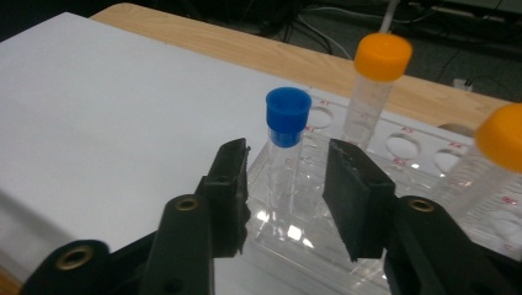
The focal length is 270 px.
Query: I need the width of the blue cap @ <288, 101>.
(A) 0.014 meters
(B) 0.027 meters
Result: (A) 0.014 meters
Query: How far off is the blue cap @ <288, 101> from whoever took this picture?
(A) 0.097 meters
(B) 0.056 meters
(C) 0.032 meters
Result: (A) 0.097 meters
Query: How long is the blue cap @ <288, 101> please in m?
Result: 0.023 meters
